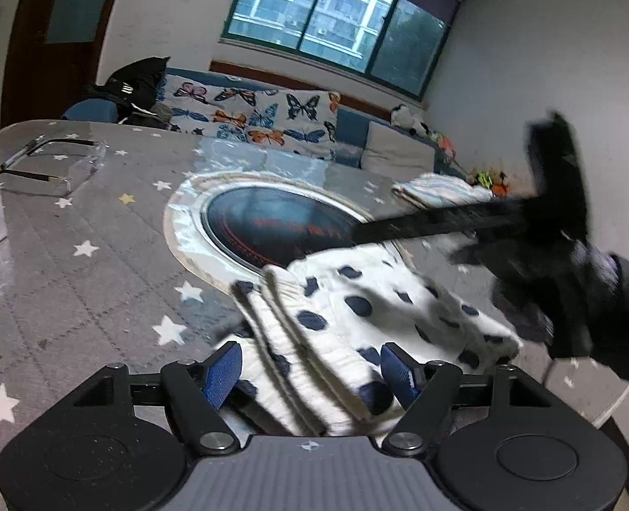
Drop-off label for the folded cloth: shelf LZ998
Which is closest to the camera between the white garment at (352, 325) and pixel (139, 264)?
The white garment at (352, 325)
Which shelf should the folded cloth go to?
Shelf LZ998
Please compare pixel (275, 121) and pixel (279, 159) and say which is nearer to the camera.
Pixel (279, 159)
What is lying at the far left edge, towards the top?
It is a pair of eyeglasses.
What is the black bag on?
The sofa
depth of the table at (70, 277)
19.8 cm
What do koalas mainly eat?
Koalas mainly eat eucalyptus leaves.
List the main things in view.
Table, folded spotted cloth, glasses, sofa, cushions, black bag, window, two grippers
